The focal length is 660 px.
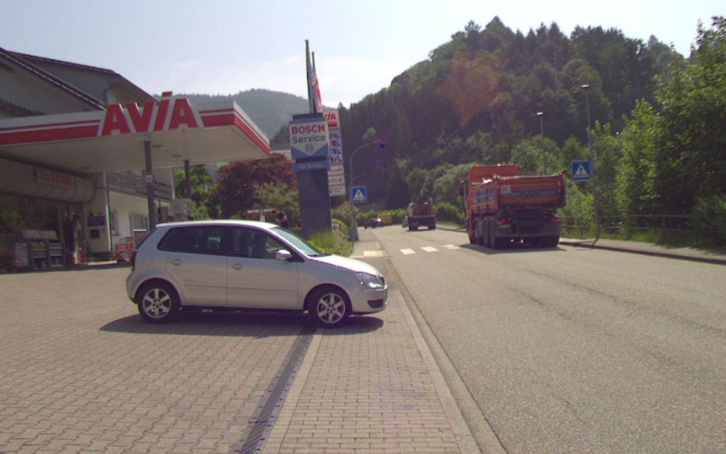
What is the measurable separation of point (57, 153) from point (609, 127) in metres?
23.5

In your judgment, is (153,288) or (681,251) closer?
(153,288)

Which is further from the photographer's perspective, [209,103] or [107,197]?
[107,197]

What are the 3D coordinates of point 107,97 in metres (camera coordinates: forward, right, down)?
(30.79, -12.03, -5.90)

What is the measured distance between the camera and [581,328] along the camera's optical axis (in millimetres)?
8143

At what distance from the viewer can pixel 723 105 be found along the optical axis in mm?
18738

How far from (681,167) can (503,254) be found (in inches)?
264

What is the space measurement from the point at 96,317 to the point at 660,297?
333 inches

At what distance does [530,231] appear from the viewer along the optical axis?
81.3 feet

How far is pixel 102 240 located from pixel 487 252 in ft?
54.8

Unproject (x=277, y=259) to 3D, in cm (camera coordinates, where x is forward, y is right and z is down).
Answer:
(919, -120, 44)

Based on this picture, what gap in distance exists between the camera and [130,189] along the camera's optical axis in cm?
3245

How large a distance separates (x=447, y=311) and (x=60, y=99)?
80.4 ft

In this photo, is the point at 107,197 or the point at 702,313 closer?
the point at 702,313

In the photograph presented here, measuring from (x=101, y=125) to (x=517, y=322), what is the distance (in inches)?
649

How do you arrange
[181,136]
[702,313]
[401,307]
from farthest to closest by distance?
1. [181,136]
2. [401,307]
3. [702,313]

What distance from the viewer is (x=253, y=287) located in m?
9.17

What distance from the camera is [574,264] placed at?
16.8m

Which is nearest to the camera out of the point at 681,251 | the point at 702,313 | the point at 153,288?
the point at 702,313

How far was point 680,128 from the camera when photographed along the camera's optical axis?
21721 mm

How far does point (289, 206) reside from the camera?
160 ft

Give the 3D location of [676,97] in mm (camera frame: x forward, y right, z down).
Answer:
(22678, 10799, -4354)

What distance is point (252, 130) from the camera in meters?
24.6
